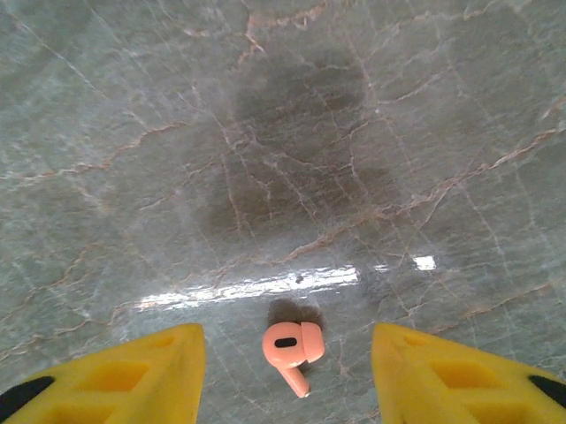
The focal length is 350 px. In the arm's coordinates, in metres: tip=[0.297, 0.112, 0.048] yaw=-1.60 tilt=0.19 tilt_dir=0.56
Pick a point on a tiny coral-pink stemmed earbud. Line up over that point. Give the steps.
Tiny coral-pink stemmed earbud: pixel (292, 347)
Where the gripper would land: (297, 283)
Error right in the picture ≈ 0.000 m
Error up in the picture ≈ -0.019 m
Picture right, in the arm's axes = (cos(yaw), sin(yaw)) = (cos(-1.60), sin(-1.60)) = (-0.029, -1.000)
Picture up, in the arm's axes = (-sin(yaw), cos(yaw)) = (1.000, -0.029)
Move = error right · picture right + error up · picture up = 0.000 · (-0.029, -1.000) + (-0.019) · (1.000, -0.029) = (-0.019, 0.001) m
New position = tip + move = (0.297, 0.112) + (-0.019, 0.001) = (0.278, 0.113) m
Length of the move = √((-0.019)² + 0.001²) = 0.019 m
Lined up before the move (within 0.02 m)? 0.019 < 0.02, so yes
